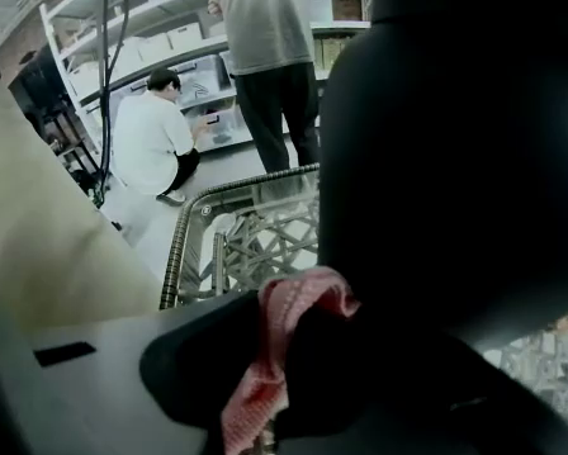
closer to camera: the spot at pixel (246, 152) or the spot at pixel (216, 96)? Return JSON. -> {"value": "spot at pixel (216, 96)"}
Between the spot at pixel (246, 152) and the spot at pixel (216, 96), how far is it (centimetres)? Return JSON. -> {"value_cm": 54.3}
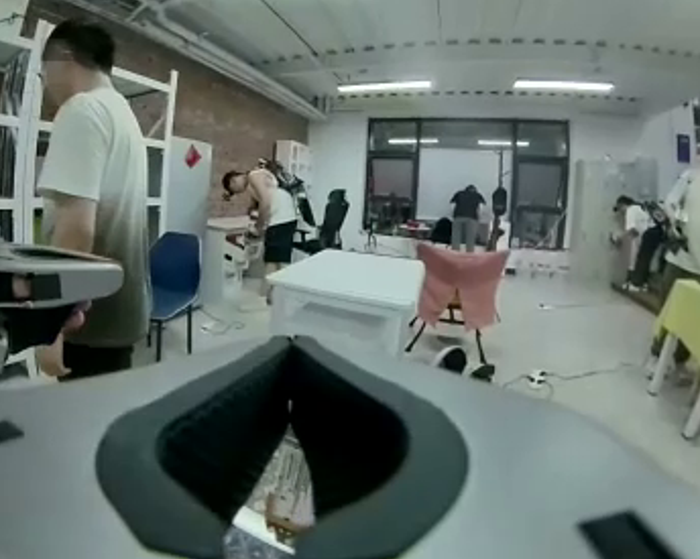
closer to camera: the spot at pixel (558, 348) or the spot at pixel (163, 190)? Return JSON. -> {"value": "spot at pixel (163, 190)"}
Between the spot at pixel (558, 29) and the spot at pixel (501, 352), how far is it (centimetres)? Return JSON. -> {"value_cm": 295.2}
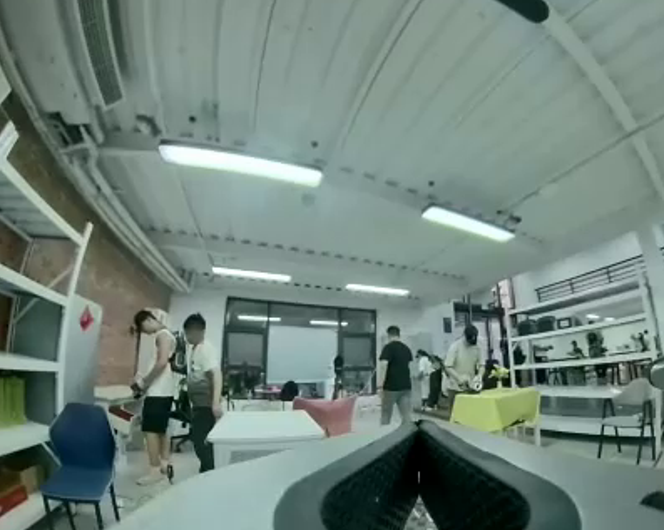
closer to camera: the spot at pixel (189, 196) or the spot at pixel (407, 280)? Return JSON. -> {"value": "spot at pixel (189, 196)"}
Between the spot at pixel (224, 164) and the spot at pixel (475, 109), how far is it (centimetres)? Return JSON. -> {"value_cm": 184.0}
